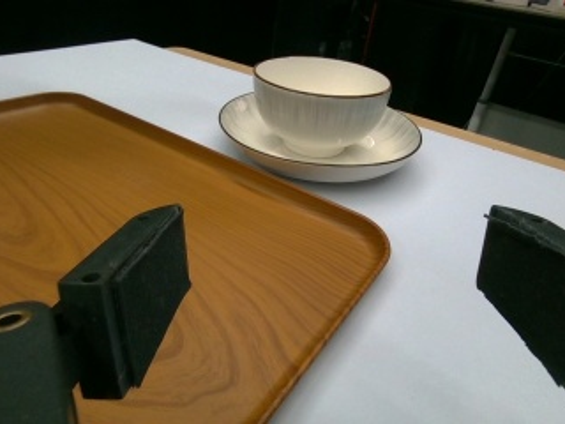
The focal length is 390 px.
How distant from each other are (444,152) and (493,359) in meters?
0.220

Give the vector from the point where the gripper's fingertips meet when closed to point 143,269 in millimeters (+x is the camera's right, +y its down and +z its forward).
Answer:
(-41, 5, -37)

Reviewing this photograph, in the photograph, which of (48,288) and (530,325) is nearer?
(530,325)

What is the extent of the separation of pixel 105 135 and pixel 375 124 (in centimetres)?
24.3

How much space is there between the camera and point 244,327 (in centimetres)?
19.6

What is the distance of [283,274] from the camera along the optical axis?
0.226m

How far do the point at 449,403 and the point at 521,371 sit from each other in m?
0.044

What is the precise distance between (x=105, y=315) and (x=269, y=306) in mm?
147

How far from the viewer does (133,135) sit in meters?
0.357

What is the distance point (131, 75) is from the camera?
0.494 meters

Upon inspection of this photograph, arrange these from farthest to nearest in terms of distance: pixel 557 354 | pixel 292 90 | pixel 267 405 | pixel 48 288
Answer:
1. pixel 292 90
2. pixel 48 288
3. pixel 267 405
4. pixel 557 354

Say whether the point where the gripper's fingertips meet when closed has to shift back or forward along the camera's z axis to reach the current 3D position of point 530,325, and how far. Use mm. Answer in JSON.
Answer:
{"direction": "back", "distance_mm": 31}

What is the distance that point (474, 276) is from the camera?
230 millimetres

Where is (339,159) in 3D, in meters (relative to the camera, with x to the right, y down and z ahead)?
(0.050, -0.045, 0.330)

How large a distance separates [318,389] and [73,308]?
0.437ft

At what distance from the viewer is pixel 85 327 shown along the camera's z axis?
0.223 feet

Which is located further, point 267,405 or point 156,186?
point 156,186

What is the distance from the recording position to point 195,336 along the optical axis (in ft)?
0.625

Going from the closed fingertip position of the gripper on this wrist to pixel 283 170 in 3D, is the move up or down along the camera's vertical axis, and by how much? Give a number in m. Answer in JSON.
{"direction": "up", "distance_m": 0.039}

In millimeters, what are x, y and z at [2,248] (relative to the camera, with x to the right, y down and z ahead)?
(-167, 22, 236)

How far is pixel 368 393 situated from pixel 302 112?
0.644 feet

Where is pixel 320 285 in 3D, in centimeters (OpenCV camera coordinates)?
(2.2, 4.2, 22.0)

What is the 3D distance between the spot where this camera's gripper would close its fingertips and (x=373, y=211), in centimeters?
17.7

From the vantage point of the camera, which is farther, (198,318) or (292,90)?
(292,90)

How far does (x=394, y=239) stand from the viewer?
0.839 ft

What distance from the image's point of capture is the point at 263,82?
29.0cm

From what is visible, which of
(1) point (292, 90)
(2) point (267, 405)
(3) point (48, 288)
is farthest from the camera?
(1) point (292, 90)
